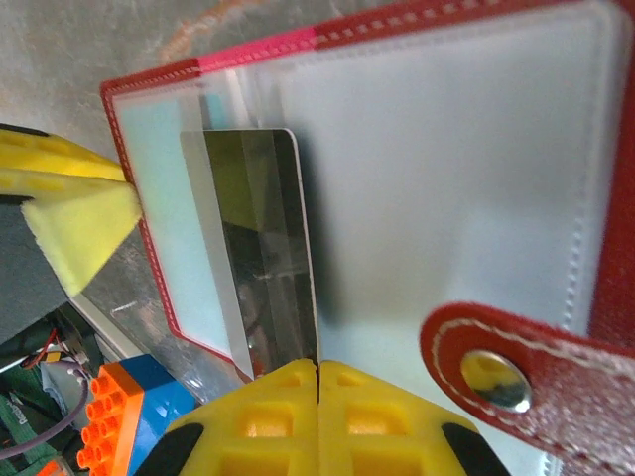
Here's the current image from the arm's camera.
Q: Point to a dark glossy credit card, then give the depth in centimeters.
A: x=260, y=247, 10.1 cm
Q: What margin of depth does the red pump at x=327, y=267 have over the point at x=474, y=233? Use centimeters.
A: No red pump in view.
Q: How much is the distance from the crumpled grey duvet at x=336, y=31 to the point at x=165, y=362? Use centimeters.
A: Not in this picture.
